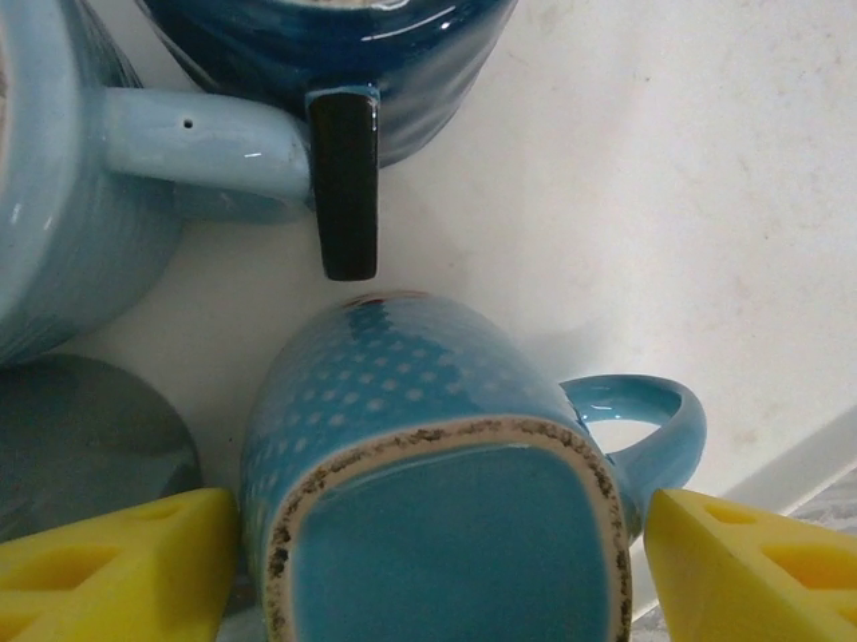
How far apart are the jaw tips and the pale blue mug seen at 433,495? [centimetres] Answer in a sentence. The distance separating the pale blue mug seen at 433,495 from the fingertips is 2.8 cm.
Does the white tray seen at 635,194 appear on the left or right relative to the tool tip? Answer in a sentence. Relative to my fingers, the white tray is on my right.
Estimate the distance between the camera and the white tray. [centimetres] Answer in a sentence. The white tray is at a depth of 18.0 cm.
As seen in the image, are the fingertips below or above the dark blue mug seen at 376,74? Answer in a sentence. In the image, the fingertips are below the dark blue mug seen at 376,74.
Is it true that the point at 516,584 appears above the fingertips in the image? No.
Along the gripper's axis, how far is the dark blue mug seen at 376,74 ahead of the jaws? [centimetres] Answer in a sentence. The dark blue mug seen at 376,74 lies ahead of the gripper tips, along the gripper axis, by 3.1 cm.
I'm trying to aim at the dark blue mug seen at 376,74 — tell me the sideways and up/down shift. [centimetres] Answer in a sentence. Aligning the claw with the dark blue mug seen at 376,74 in the gripper frame takes 1.2 cm to the left and 7.1 cm up.
